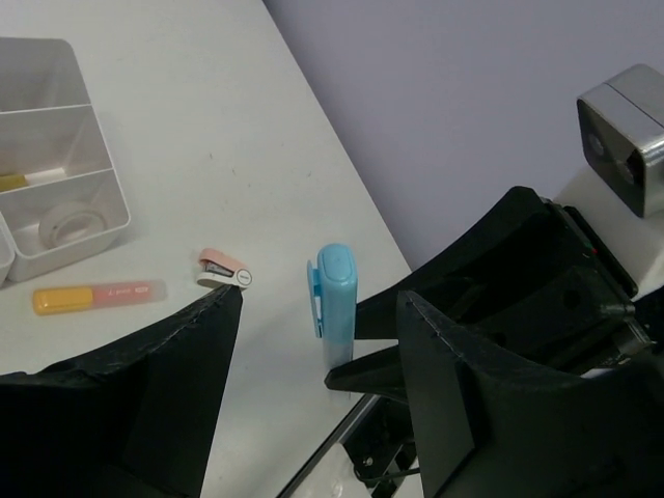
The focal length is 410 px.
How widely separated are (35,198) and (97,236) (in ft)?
0.174

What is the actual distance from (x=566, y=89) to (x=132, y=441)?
67.3 centimetres

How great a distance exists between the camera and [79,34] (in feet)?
1.581

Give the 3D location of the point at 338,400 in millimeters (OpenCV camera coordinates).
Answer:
(9, 203, 556)

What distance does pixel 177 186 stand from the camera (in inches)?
19.73

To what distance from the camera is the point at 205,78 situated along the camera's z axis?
59.3cm

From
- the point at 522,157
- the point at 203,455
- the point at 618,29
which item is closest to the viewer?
the point at 203,455

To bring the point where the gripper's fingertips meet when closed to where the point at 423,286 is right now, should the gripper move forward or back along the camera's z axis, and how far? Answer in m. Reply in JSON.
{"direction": "forward", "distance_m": 0.048}

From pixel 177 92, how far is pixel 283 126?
7.03 inches

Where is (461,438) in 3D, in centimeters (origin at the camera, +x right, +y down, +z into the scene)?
(2.4, 3.5, 7.5)

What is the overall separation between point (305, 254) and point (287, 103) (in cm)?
28.1

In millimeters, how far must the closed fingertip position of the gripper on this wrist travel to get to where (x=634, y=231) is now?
125

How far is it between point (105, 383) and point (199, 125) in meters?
0.548

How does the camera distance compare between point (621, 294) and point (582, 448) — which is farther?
point (621, 294)

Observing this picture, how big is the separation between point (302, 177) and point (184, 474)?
588mm

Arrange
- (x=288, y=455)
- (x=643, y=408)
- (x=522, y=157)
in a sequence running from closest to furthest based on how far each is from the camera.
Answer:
(x=643, y=408) < (x=288, y=455) < (x=522, y=157)

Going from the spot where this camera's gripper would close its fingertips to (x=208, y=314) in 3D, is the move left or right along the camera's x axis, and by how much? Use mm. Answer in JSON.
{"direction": "left", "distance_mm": 30}

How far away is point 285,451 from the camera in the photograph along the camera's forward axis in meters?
0.478

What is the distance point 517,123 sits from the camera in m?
0.624

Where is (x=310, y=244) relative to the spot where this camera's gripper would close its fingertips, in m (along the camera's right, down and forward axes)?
(-0.026, -0.029, 0.473)

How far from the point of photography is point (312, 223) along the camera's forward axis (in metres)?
0.640

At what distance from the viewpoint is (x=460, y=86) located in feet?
2.136

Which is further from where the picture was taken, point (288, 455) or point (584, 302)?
point (288, 455)

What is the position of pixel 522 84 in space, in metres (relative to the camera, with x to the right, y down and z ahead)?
(0.283, -0.250, 0.600)

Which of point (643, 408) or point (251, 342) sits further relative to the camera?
point (251, 342)

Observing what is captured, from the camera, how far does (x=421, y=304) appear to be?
12.2 cm

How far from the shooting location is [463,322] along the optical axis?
0.716 feet
